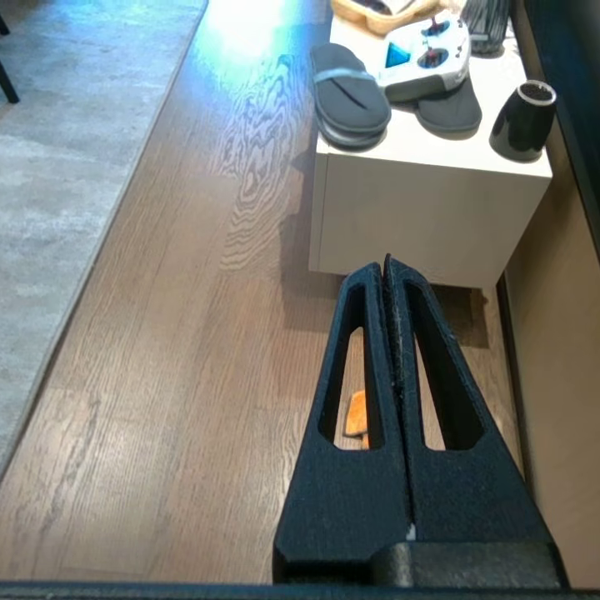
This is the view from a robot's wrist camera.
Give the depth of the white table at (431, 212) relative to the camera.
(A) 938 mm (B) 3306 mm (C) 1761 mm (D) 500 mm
A
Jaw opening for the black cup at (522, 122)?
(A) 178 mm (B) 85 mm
B
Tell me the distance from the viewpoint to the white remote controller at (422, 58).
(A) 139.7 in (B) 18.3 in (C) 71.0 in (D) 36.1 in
D
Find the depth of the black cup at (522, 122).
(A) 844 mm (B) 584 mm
A
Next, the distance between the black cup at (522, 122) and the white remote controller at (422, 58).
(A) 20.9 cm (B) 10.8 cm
A
